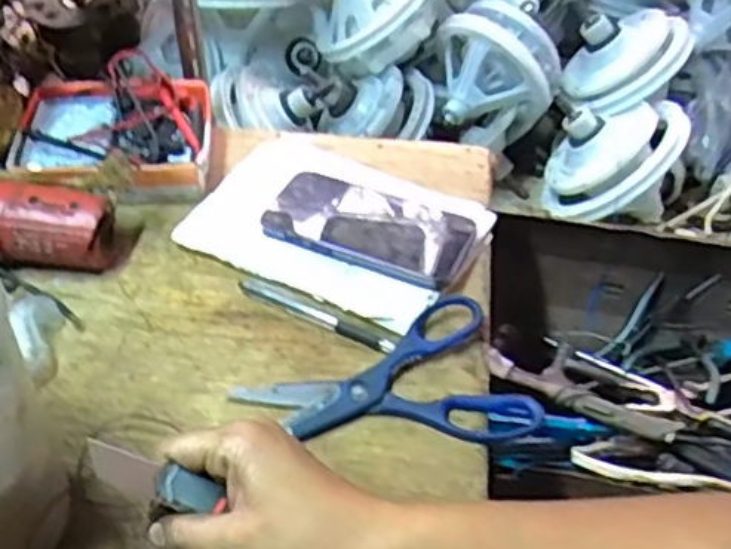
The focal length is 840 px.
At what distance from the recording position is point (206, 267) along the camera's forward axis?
65.4 centimetres

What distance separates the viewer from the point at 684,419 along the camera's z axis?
78.1cm

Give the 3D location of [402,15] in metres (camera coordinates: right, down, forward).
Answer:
(0.039, -0.277, 0.915)

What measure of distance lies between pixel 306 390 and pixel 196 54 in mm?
400

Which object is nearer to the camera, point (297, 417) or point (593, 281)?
point (297, 417)

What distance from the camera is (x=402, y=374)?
0.58 metres

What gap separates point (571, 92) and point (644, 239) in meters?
0.20

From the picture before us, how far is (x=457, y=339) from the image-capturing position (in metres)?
0.59

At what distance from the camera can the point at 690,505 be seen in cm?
38.9

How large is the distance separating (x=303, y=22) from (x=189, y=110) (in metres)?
0.30

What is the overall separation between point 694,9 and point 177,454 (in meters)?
0.84

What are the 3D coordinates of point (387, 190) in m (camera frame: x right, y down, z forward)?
(0.018, -0.070, 0.707)

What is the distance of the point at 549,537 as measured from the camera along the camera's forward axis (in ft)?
1.26

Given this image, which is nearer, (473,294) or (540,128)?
(473,294)

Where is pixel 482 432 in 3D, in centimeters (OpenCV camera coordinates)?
(7.6, 10.3, 54.6)

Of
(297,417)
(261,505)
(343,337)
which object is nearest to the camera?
(261,505)

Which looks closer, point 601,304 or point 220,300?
point 220,300

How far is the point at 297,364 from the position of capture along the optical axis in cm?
59.1

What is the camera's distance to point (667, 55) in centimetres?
91.6

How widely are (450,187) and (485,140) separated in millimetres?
244

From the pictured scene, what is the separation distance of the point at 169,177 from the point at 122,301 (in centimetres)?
11.9

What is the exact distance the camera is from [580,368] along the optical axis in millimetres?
844

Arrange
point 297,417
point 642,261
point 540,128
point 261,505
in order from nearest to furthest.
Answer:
point 261,505
point 297,417
point 642,261
point 540,128
